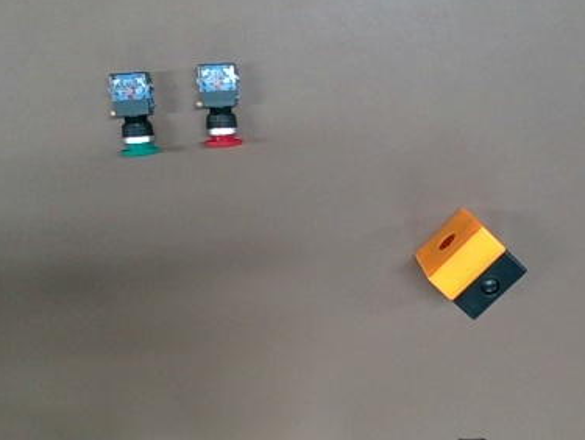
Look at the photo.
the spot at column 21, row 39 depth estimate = 59 centimetres
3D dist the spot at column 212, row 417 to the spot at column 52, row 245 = 26 centimetres
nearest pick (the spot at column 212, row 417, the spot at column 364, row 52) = the spot at column 364, row 52
